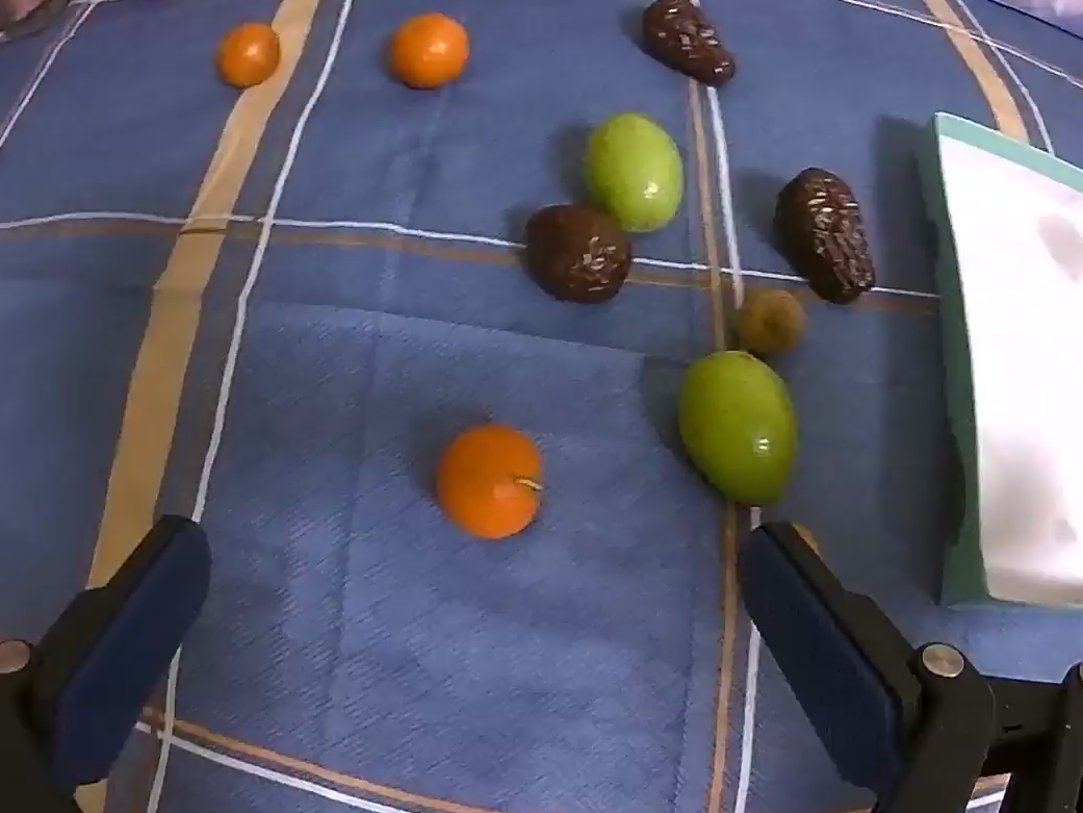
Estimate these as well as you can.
Query: If a robot told to pick up whichever of the green fruit at (732, 401) or the orange at (490, 466) is on the left grabbed the wrong one, which did it grab?
Result: The green fruit
Query: Which side of the frame, right or left, holds the green fruit at (732, 401)?
Result: Right
